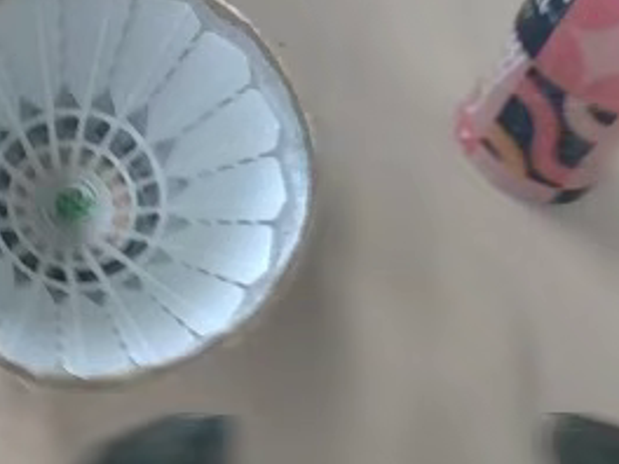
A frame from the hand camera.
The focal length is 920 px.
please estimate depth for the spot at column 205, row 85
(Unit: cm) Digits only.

17.4

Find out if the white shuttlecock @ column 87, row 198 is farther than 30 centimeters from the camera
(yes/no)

No

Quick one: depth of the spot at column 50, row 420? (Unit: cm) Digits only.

24.2

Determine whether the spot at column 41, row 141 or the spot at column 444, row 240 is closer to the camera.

spot at column 41, row 141

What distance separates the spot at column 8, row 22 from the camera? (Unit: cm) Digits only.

16.0

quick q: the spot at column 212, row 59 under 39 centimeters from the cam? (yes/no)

Yes

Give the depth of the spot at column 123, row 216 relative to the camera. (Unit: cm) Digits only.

18.2

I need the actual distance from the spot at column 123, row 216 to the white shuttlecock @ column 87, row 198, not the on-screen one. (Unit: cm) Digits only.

0.8

